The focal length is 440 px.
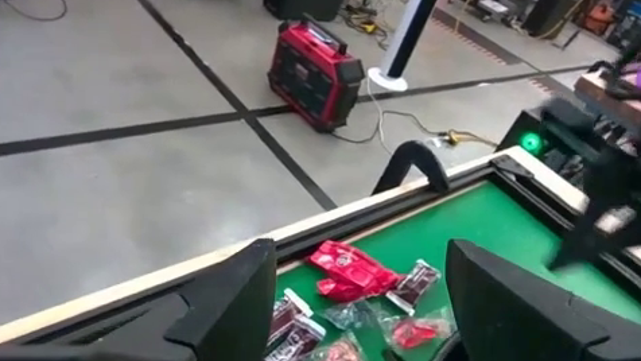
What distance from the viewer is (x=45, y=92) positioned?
1.916 metres

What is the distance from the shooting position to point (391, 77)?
3058 mm

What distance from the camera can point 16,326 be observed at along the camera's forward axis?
304 mm

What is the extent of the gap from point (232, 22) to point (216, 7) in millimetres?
240

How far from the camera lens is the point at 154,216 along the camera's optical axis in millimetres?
1560

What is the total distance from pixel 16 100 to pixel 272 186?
3.681 ft

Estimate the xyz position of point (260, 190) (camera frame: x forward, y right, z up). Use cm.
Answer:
(182.7, -25.0, -4.3)

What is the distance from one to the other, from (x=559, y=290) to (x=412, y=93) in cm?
311.1

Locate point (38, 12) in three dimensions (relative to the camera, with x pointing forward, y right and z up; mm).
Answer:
(2414, -1554, 922)

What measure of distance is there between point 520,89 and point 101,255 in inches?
142.85

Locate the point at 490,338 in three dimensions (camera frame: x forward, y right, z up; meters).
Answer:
(0.082, 0.032, -0.030)

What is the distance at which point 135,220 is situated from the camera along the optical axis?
1521mm

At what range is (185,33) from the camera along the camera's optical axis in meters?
2.749

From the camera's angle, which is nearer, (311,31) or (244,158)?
(244,158)

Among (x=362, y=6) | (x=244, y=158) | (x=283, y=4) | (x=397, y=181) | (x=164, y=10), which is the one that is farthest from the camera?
(x=362, y=6)

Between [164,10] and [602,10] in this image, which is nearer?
[164,10]

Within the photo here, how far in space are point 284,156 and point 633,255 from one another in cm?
158.9

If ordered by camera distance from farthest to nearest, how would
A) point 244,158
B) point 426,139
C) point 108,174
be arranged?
point 426,139
point 244,158
point 108,174

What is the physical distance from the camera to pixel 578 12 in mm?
5026

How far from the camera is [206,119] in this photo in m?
2.111

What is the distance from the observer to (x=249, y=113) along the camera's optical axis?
2253 mm

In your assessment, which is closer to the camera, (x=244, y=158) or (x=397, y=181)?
(x=397, y=181)

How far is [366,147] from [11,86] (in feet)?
5.439
